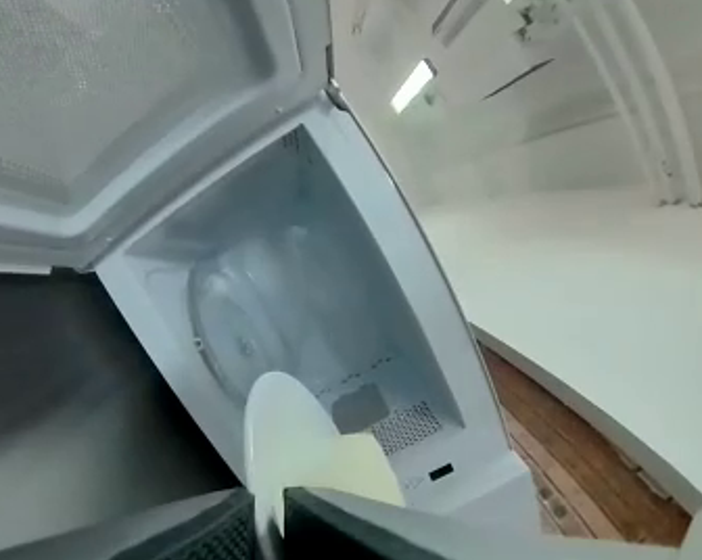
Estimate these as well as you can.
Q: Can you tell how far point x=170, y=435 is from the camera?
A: 21.3 cm.
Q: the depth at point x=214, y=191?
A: 23.9 cm.
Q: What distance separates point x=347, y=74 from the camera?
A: 444.6 cm.
